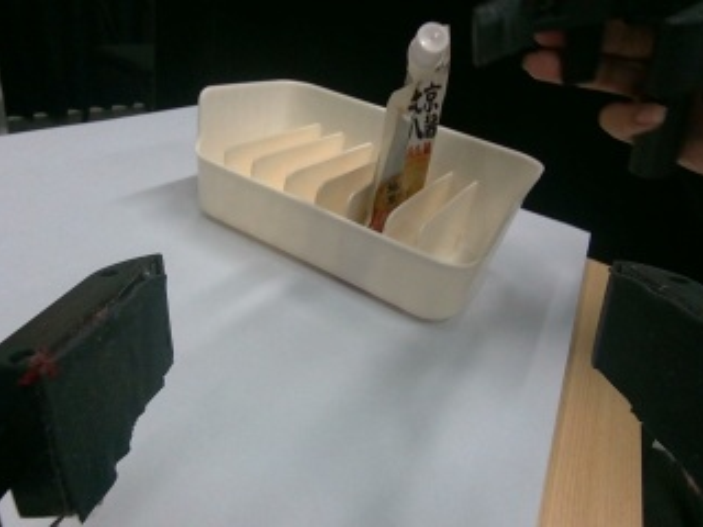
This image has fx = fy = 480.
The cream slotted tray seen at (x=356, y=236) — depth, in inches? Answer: Approx. 11.7 in
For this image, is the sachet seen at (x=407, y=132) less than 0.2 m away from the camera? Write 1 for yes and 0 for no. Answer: 0
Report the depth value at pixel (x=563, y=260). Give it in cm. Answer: Approx. 44.5 cm
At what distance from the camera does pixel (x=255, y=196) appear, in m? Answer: Approx. 0.326 m
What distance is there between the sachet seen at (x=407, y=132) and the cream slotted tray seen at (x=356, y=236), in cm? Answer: Approx. 7.1 cm
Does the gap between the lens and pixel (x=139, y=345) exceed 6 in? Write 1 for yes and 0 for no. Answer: 0
